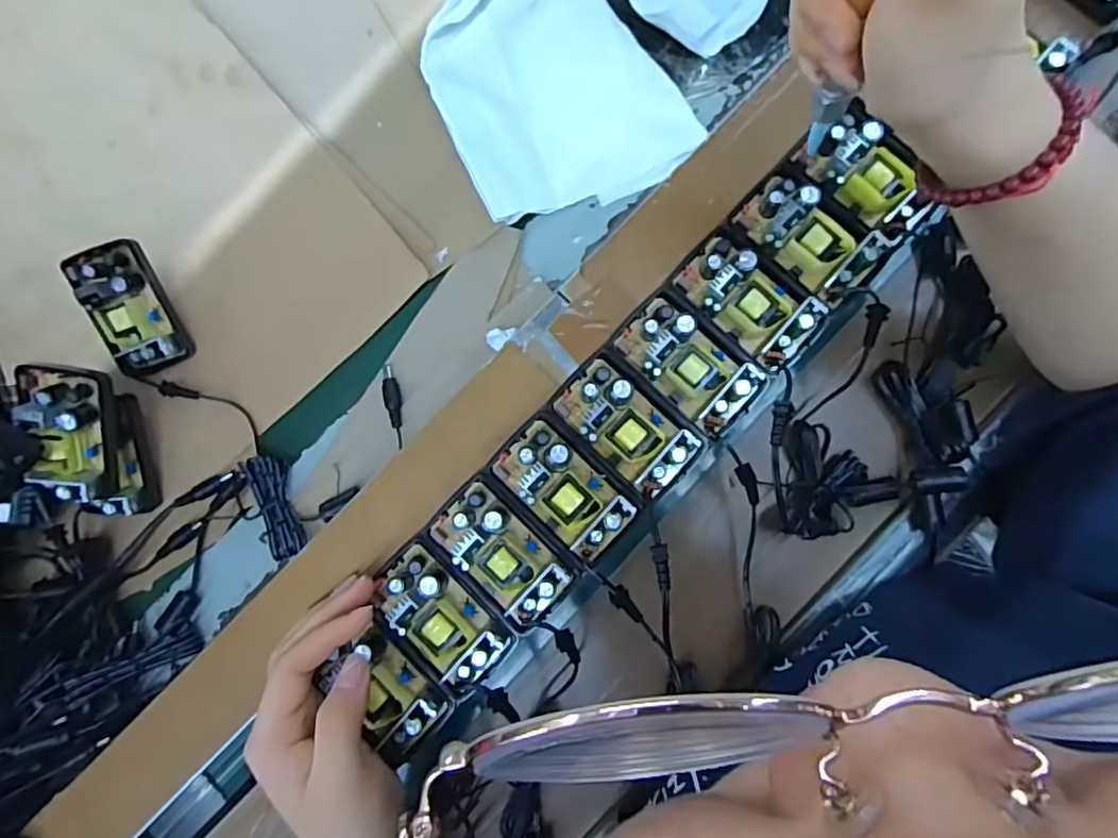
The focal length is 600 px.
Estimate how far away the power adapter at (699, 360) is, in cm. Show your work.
Endpoints: (634, 315), (744, 411)
True span ≈ 8.0 cm
Apparent span = √((744 - 634)² + (411 - 315)²) = 146 px
Depth = focal length × true span / apparent span = 600 × 8.0 / 146 = 32.9 cm
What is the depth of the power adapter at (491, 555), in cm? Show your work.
Endpoints: (447, 503), (553, 610)
True span ≈ 8.1 cm
Apparent span = √((553 - 447)² + (610 - 503)²) = 151 px
Depth = focal length × true span / apparent span = 600 × 8.1 / 151 = 32.2 cm
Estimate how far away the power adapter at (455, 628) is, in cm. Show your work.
Endpoints: (382, 568), (488, 675)
True span ≈ 8.1 cm
Apparent span = √((488 - 382)² + (675 - 568)²) = 151 px
Depth = focal length × true span / apparent span = 600 × 8.1 / 151 = 32.2 cm
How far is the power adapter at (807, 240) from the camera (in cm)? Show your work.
Endpoints: (761, 186), (869, 278)
True span ≈ 7.8 cm
Apparent span = √((869 - 761)² + (278 - 186)²) = 142 px
Depth = focal length × true span / apparent span = 600 × 7.8 / 142 = 33.0 cm
